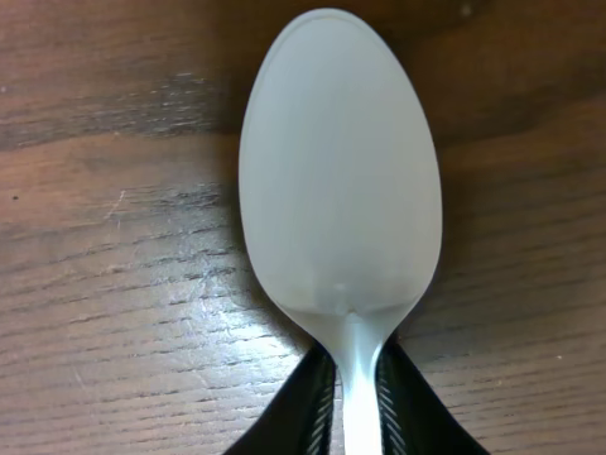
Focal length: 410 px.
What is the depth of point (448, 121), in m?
0.071
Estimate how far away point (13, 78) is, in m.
0.068
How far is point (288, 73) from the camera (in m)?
0.067
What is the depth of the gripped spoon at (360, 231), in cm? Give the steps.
Actual size ≈ 3.7 cm
Endpoints: (244, 231), (441, 231)
Apparent size = 441 - 244 = 197 px
Depth = focal length · actual size / apparent size = 410 · 3.7 / 197 = 7.7 cm
